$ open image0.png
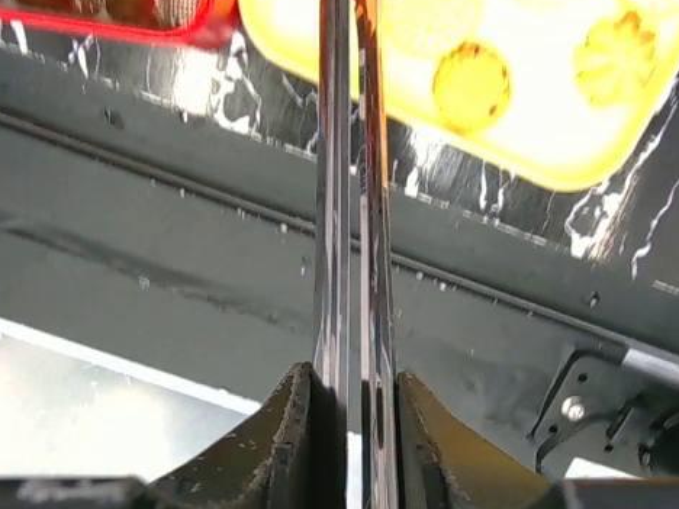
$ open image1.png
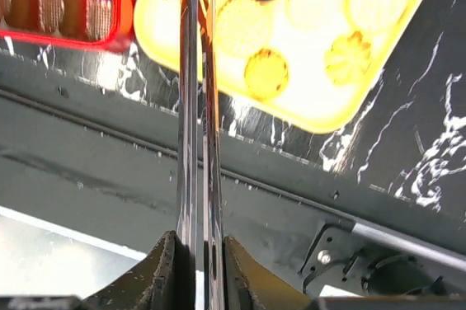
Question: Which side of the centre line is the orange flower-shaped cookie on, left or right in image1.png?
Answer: right

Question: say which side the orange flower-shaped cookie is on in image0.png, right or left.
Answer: right

